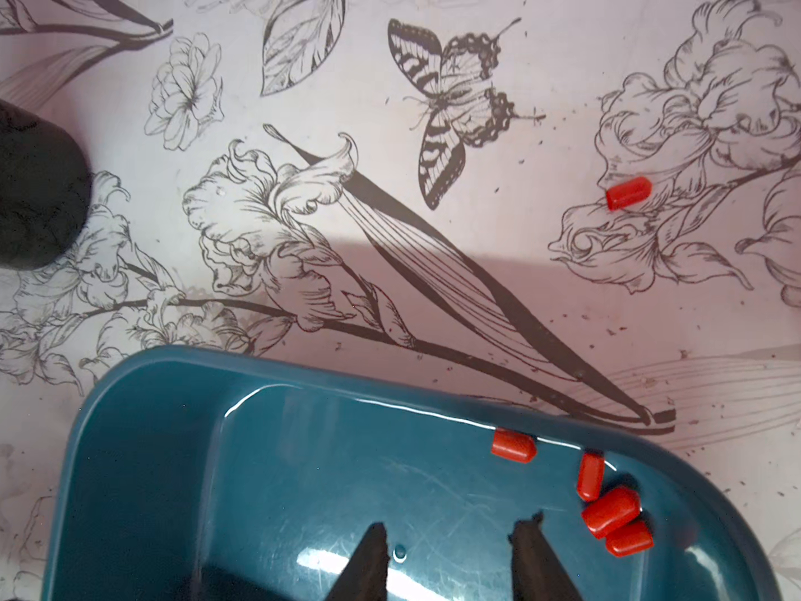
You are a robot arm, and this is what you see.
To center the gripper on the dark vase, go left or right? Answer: left
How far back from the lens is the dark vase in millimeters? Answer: 200 millimeters
